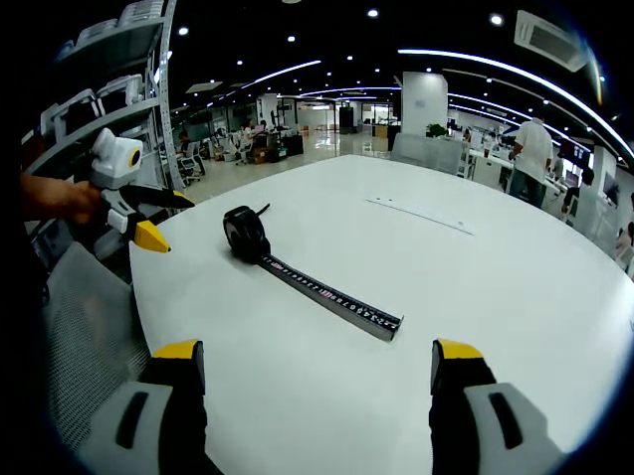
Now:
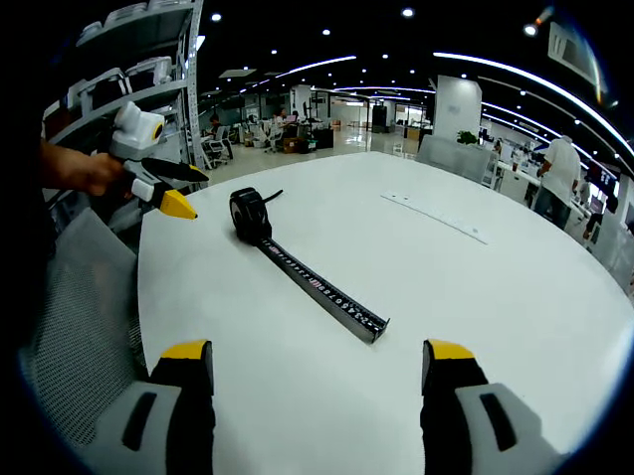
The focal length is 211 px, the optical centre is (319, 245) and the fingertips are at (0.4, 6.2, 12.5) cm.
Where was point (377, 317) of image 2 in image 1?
[392, 316]
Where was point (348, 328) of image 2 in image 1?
[366, 330]
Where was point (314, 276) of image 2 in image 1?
[323, 287]
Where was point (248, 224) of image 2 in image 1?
[246, 243]
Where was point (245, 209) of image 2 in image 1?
[242, 228]
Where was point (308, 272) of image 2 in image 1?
[316, 284]
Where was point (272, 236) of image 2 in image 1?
[271, 252]
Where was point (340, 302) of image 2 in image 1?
[354, 308]
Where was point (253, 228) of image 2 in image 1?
[252, 246]
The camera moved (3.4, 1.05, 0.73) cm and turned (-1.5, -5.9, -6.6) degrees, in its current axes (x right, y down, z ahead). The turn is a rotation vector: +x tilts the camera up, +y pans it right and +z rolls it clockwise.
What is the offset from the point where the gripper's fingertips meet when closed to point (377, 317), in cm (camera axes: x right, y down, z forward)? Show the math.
Match in image 1: (392, 316)
Lens distortion: small
Without the rotation = (392, 316) rotated by (1.5, 5.9, 6.6) degrees = (408, 322)
Disparity in x = 408 - 377 = 31 px
Pixels from centre = 408 - 319 = 89 px
Depth = (focal length × move right - pixels from centre × move ahead) / disparity = (211 × 3.4 - 89 × 0.73) / 31 = (717.4 - 64.97) / 31 = 652.43 / 31 = 21.0 cm
Right of the camera ≈ 6.3 cm
Down from the camera ≈ 7.8 cm
From the fingertips = (right, down, depth) - fingertips = (6.3, 7.8, 21.0) - (0.4, 6.2, 12.5) = (5.9, 1.6, 8.5) cm
Between the fingers? no
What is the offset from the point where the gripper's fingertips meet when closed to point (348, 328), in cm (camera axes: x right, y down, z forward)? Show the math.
Match in image 1: (366, 330)
Lens distortion: small
Without the rotation = (366, 330) rotated by (1.5, 5.9, 6.6) degrees = (379, 332)
Disparity in x = 379 - 348 = 31 px
Pixels from centre = 379 - 319 = 60 px
Depth = (focal length × move right - pixels from centre × move ahead) / disparity = (211 × 3.4 - 60 × 0.73) / 31 = (717.4 - 43.8) / 31 = 673.6 / 31 = 21.7 cm
Right of the camera ≈ 3.2 cm
Down from the camera ≈ 9.2 cm
From the fingertips = (right, down, depth) - fingertips = (3.2, 9.2, 21.7) - (0.4, 6.2, 12.5) = (2.8, 3.0, 9.2) cm
Between the fingers? no
